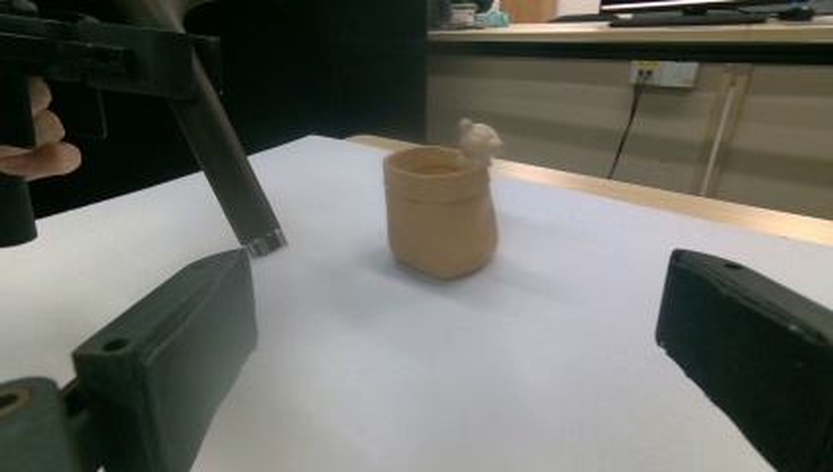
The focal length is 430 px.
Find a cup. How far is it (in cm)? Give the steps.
Position in the image: (443, 209)
Edges: (386, 198), (492, 198)
Size in the image = 492 − 386 = 106 px
Physical size ≈ 7.5 cm
Distance = focal length × physical size / size in the image = 430 × 7.5 / 106 = 30.4 cm
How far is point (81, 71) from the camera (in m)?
0.15
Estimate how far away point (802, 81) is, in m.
1.08
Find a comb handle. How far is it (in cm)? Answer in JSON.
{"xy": [222, 166], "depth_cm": 17.2}
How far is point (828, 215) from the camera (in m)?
1.16
